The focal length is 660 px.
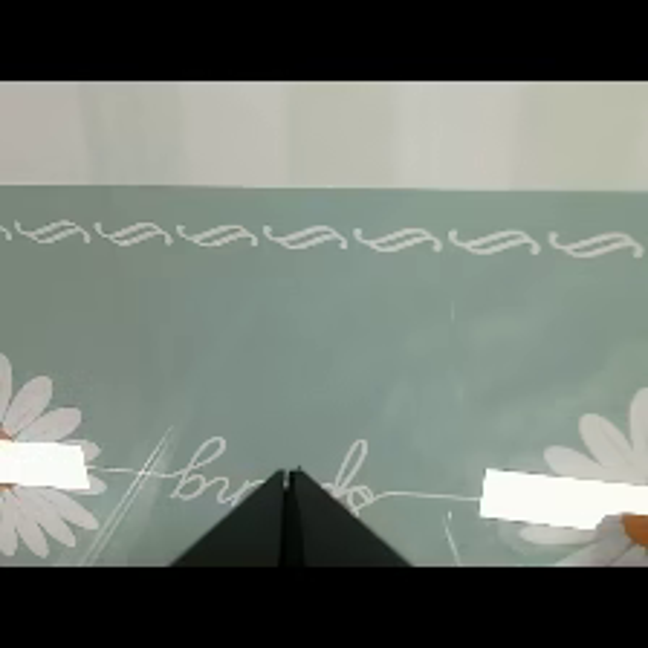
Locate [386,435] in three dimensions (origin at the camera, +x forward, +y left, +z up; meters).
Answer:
(0.306, -0.048, -0.035)

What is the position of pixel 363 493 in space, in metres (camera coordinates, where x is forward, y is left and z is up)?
(0.321, -0.040, -0.065)

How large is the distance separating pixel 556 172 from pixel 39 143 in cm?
20.6

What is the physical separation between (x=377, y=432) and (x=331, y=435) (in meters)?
0.022

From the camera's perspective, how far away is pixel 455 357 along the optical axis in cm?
28.4

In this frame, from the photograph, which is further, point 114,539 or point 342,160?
point 114,539

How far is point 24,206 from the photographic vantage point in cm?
29.0

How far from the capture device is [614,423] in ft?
0.930

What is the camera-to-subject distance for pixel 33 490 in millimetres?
357

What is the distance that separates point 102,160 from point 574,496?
0.830 feet

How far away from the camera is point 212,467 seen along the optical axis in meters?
0.331

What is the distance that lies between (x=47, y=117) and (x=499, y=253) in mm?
190

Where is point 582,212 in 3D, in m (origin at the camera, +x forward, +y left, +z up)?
(0.252, -0.114, 0.056)

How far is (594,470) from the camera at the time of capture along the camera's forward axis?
0.962 ft

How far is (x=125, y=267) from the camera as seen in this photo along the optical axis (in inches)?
11.58

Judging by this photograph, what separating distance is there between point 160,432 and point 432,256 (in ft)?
0.512

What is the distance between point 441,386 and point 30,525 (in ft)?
0.778

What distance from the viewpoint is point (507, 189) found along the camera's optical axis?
0.828 feet

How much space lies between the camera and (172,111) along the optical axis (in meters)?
0.262

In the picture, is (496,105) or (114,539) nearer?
(496,105)
